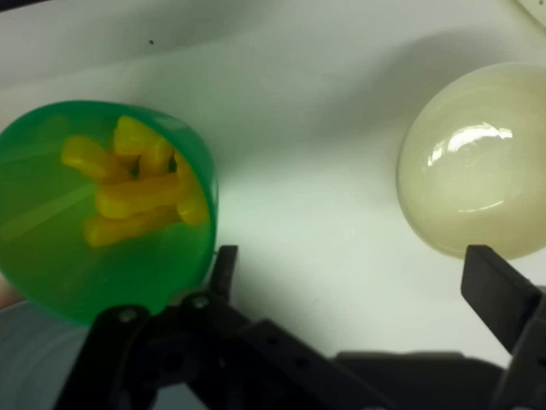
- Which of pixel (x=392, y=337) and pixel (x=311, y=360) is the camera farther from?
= pixel (x=392, y=337)
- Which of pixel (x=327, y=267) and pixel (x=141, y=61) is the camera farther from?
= pixel (x=327, y=267)
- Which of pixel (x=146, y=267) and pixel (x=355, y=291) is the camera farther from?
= pixel (x=355, y=291)
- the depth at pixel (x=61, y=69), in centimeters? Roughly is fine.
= 18
